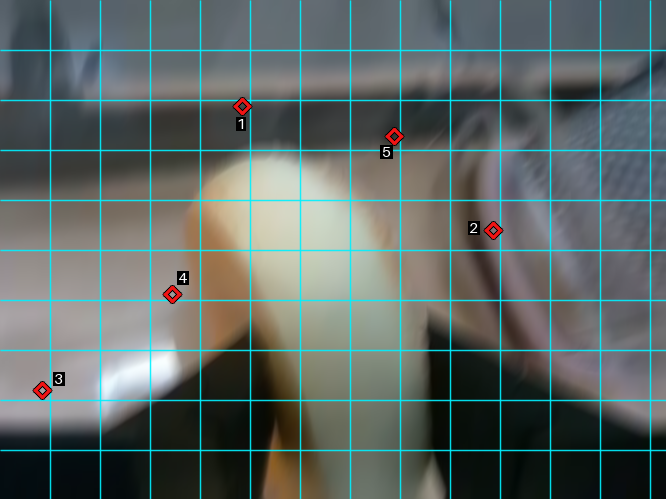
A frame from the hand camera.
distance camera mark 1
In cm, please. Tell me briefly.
Around 19.2 cm.
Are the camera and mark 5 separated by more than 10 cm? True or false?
True
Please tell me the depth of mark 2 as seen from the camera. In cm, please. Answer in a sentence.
Its depth is about 21.3 cm.
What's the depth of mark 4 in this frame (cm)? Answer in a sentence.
Its depth is about 16.6 cm.
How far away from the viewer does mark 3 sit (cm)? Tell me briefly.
Looks like 13.9 cm.
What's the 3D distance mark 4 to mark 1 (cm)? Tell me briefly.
Close to 8.6 cm.
